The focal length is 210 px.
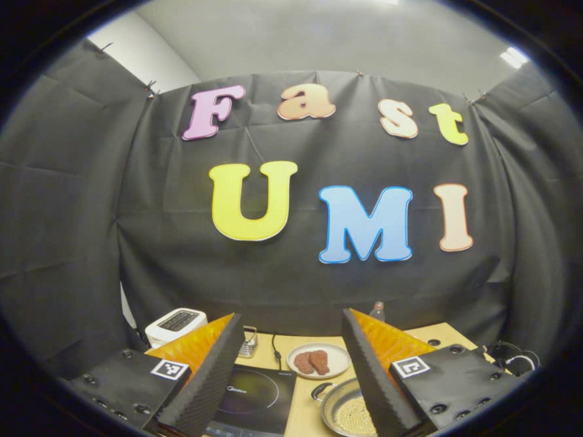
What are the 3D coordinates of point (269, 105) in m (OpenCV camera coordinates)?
(-0.099, -0.595, 0.837)

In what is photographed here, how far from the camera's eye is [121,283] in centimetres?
79.4

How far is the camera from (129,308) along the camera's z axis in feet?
2.61

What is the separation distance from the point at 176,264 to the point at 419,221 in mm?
1037

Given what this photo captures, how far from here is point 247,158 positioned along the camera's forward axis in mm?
819

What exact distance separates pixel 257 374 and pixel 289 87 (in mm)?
1292

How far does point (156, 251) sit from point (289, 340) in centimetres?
72.8

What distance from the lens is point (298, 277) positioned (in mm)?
765

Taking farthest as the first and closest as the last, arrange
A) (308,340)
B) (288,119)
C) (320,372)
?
(288,119)
(308,340)
(320,372)

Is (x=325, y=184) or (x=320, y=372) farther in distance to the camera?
(x=325, y=184)

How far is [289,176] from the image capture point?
789 mm

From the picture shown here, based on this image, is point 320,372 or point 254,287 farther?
point 254,287

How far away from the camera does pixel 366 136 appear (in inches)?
30.33

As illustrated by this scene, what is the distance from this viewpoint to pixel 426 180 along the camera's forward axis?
2.397 feet

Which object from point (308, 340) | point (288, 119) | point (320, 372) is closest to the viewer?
point (320, 372)

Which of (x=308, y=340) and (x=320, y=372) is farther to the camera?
(x=308, y=340)

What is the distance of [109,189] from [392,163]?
1294 mm

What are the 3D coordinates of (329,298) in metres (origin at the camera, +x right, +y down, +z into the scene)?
(0.150, 0.351, 0.752)

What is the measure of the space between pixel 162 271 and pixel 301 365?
0.74 metres

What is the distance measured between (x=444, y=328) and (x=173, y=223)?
131.4 cm

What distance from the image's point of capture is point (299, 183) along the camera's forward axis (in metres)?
0.79

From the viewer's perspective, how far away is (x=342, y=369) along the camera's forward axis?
48.6cm

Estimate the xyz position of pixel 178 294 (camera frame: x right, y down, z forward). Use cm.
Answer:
(-51.5, 39.6, 80.2)
